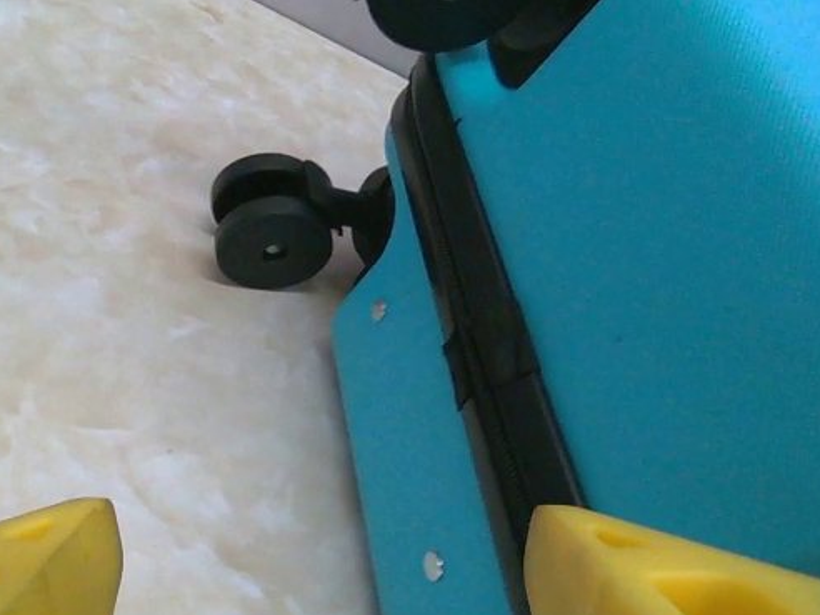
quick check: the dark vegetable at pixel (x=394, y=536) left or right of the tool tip Not in view.
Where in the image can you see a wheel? (x=272, y=234)
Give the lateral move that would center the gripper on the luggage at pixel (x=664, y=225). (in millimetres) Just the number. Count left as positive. -83
